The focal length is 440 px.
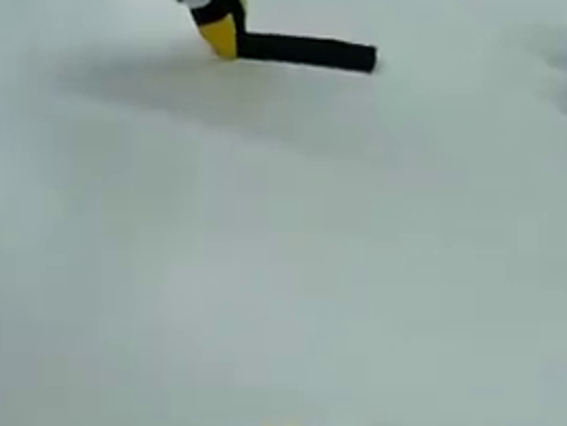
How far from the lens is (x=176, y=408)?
0.187m

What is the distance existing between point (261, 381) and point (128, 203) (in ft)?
0.477

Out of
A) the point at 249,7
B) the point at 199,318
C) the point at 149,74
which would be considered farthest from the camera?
the point at 249,7

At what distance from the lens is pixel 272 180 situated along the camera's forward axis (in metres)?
0.290

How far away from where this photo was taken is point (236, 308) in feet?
0.740

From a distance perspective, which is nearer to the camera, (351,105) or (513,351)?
(513,351)

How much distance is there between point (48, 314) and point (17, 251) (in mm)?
57

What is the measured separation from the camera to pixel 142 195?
0.278 metres

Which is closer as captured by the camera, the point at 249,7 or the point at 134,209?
the point at 134,209

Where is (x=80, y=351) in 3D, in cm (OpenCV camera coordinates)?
(-10.5, 7.2, 20.3)

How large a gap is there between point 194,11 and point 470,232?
11.00 inches

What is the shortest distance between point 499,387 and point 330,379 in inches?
3.53

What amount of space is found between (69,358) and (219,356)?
0.261ft

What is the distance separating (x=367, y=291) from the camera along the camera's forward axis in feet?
0.770

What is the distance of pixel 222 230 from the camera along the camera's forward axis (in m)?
0.260

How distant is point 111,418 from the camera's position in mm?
181

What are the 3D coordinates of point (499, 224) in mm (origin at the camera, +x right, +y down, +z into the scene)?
(144, 7, 269)

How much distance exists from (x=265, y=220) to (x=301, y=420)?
0.403ft

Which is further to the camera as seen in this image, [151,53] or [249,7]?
[249,7]

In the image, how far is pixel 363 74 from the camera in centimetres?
38.6

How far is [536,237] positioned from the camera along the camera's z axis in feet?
0.862

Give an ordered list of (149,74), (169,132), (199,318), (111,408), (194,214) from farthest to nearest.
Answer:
(149,74)
(169,132)
(194,214)
(199,318)
(111,408)

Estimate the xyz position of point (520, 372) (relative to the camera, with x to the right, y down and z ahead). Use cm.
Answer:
(12.7, 8.4, 20.0)
